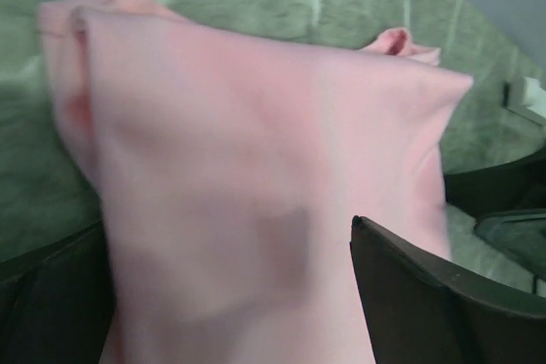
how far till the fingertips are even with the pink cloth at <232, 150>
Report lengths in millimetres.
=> 24 mm
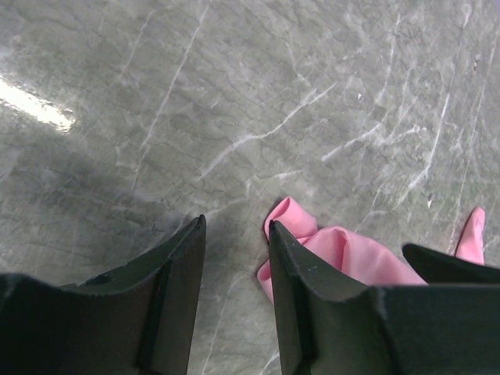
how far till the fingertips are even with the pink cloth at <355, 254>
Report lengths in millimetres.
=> 36 mm
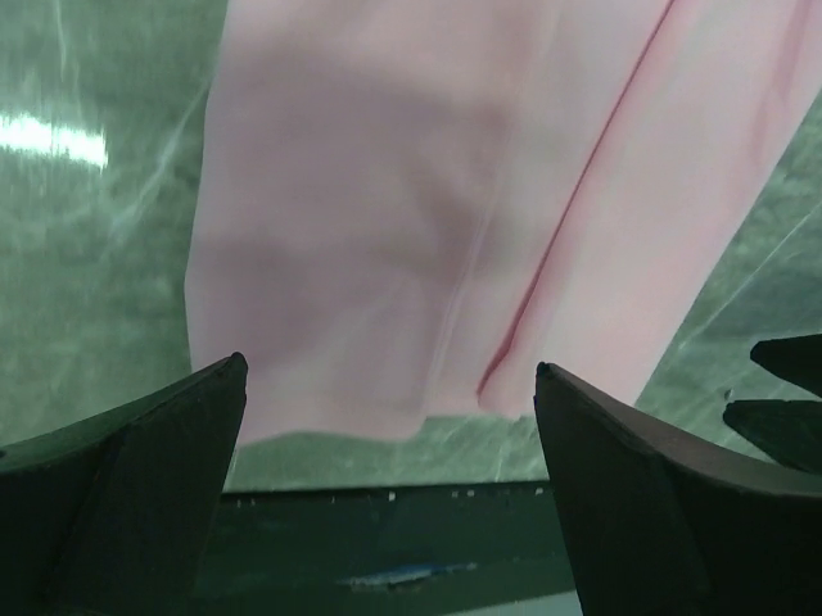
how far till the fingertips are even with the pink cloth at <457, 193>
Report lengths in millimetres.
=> 82 mm
